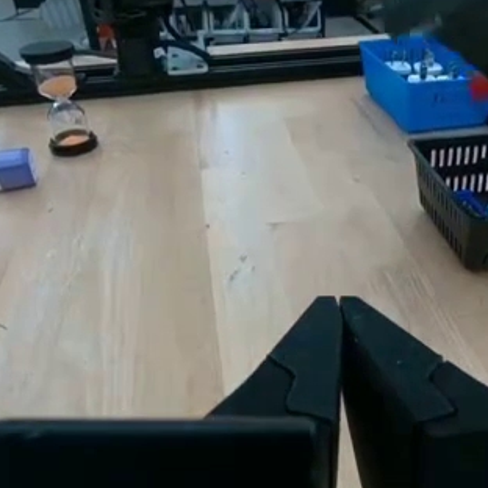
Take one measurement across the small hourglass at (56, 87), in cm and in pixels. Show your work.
Actual size: about 10.4 cm
Edge pixels: (45, 43), (73, 155)
Size in the image = sqrt((73 - 45)^2 + (155 - 43)^2) = 115 px
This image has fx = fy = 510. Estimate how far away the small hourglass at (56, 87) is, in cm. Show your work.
Distance = focal length * actual size / size in the image = 510 * 10.4 / 115 = 46.1 cm
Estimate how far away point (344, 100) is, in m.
0.60
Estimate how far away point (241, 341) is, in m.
0.29
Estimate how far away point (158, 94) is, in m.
0.63
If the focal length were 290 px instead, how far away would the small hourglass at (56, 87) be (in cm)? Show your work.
Distance = focal length * actual size / size in the image = 290 * 10.4 / 115 = 26.2 cm
